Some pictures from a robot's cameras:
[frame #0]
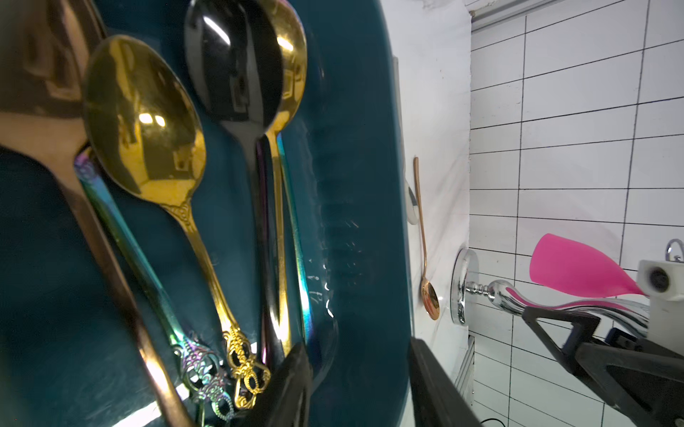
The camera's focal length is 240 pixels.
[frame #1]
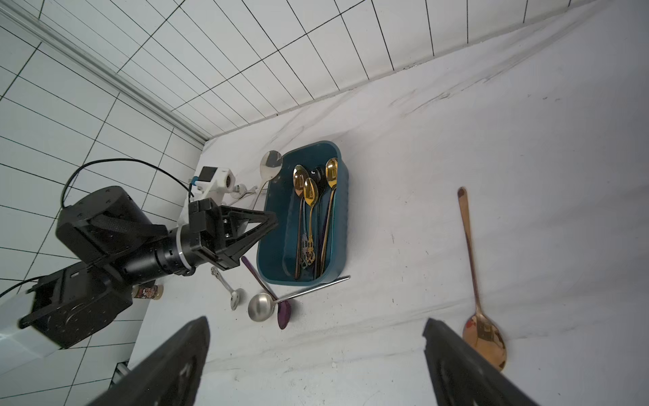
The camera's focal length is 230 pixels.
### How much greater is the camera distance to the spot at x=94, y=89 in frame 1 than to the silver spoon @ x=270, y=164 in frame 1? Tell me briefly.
Depth difference is 23.8 cm.

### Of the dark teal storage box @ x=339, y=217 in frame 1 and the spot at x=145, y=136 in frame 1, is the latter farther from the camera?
Yes

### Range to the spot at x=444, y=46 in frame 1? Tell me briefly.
43.3 cm from the camera.

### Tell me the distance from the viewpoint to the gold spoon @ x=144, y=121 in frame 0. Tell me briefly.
It's 7.6 cm away.

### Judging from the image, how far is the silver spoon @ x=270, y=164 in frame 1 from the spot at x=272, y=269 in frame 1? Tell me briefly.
I get 18.0 cm.

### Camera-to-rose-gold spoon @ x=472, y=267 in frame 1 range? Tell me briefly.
Approximately 29.1 cm.

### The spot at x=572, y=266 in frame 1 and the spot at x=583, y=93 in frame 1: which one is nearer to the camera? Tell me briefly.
Closer: the spot at x=572, y=266 in frame 1

